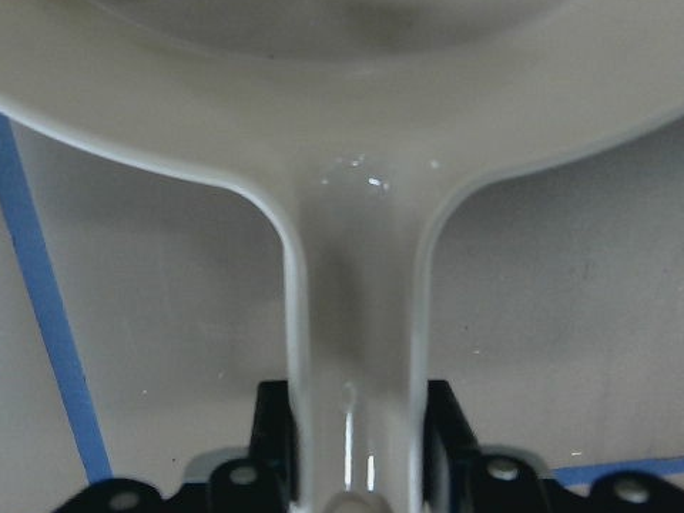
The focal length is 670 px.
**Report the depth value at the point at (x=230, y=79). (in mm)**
The camera is 178 millimetres from the point at (x=230, y=79).

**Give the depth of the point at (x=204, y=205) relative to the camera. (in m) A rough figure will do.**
It's 0.20 metres away.

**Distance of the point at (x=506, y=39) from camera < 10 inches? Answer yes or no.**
yes

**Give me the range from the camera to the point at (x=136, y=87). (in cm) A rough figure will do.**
Roughly 17 centimetres from the viewpoint.

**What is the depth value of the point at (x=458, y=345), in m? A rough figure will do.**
It's about 0.23 metres away.

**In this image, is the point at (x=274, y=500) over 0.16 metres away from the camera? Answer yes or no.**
no

